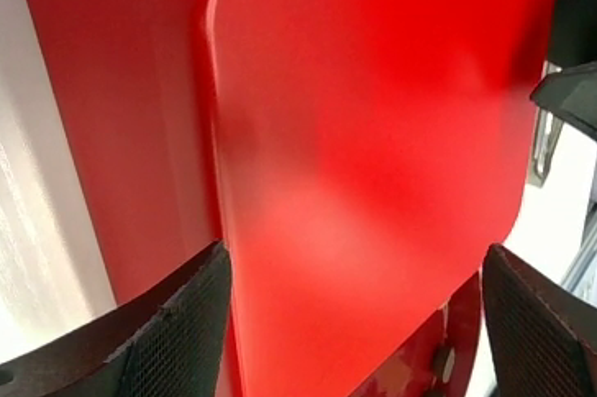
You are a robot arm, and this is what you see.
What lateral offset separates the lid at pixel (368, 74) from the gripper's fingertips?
About 0.4 cm to the right.
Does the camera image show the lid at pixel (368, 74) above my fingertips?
Yes.
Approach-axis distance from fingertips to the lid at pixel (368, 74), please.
Approx. 5.0 cm.
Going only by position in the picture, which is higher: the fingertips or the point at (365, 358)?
In the picture, the fingertips appear higher than the point at (365, 358).
